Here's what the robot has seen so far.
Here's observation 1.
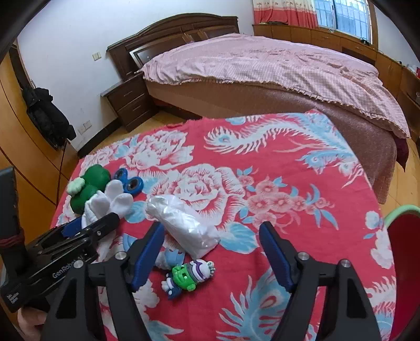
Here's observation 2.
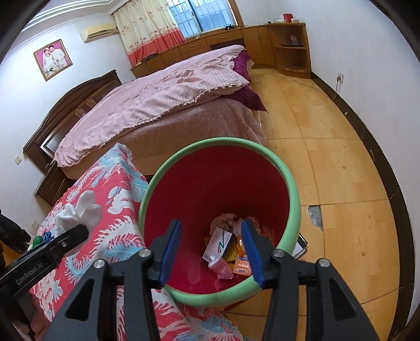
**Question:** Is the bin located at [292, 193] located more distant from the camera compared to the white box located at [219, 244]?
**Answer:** no

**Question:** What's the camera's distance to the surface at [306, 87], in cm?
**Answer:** 135.7

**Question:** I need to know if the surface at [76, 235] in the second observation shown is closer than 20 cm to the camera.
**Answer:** yes

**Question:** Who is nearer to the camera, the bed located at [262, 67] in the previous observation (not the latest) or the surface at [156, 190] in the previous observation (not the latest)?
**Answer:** surface at [156, 190] in the previous observation (not the latest)

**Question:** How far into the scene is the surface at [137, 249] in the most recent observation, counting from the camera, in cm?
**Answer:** 15.8

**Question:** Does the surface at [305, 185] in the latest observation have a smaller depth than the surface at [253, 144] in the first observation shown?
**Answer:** no

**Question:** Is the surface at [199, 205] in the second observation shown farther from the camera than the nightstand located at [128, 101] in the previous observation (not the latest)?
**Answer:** no

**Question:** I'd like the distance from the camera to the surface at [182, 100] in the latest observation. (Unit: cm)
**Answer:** 58.5

